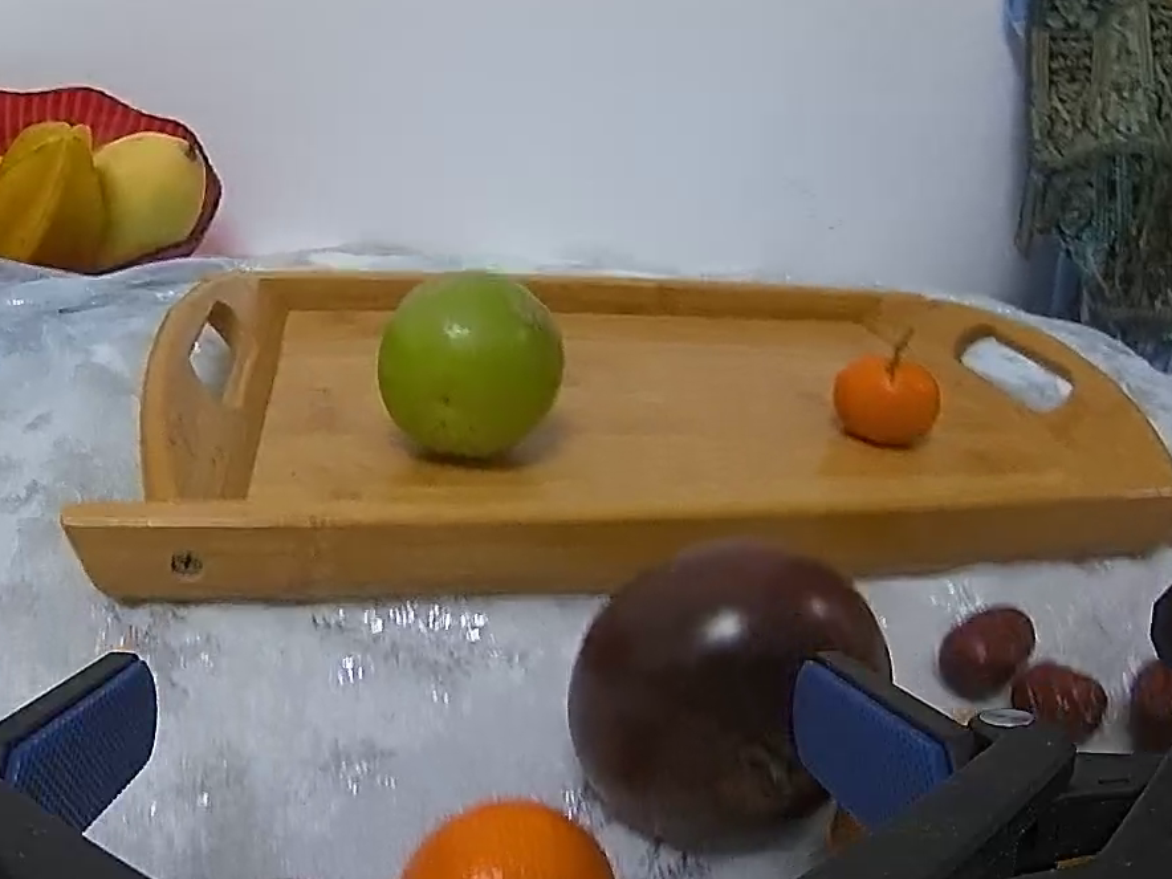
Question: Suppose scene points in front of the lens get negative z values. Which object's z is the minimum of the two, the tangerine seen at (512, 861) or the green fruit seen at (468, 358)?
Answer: the green fruit

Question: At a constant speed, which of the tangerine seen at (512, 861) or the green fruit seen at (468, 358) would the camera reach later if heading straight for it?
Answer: the green fruit

